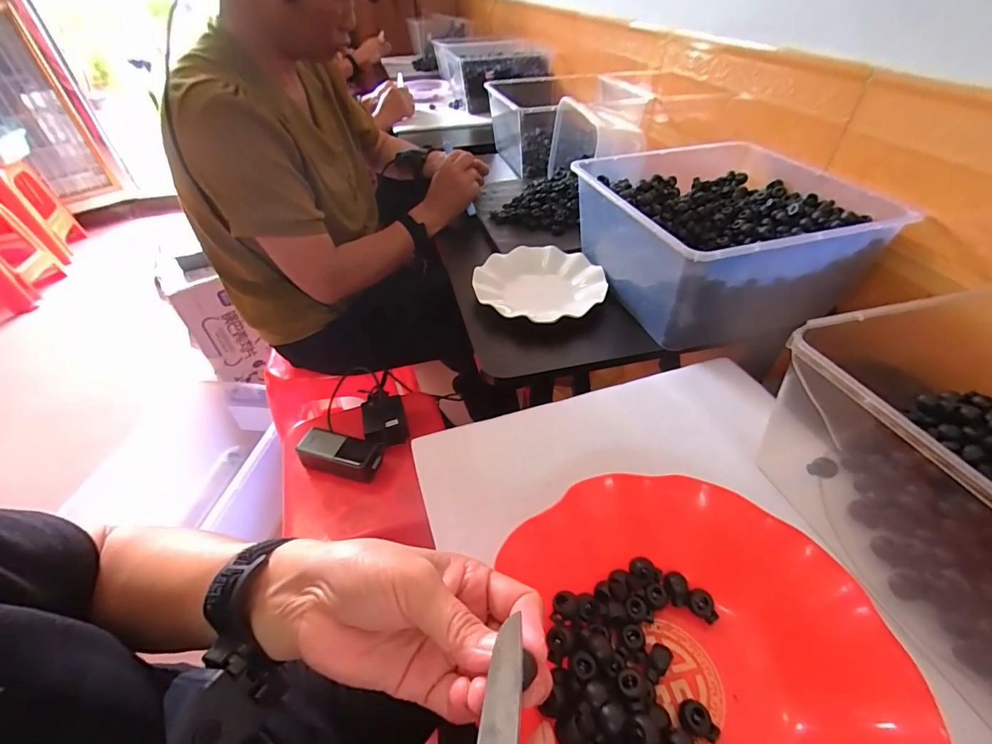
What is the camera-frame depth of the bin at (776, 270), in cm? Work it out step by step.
Edge pixels: (587, 257), (919, 217)
True span across the view ≈ 46.0 cm
Span in pixels = √((919 − 587)² + (257 − 217)²) = 334 px
Focal length ≈ 440 px
Distance from the camera = focal length × true span / span in pixels = 440 × 46.0 / 334 = 60.6 cm
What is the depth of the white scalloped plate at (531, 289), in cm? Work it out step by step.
Edge pixels: (472, 285), (608, 285)
True span across the view ≈ 19.4 cm
Span in pixels = 608 − 472 = 136 px
Distance from the camera = focal length × true span / span in pixels = 440 × 19.4 / 136 = 62.8 cm
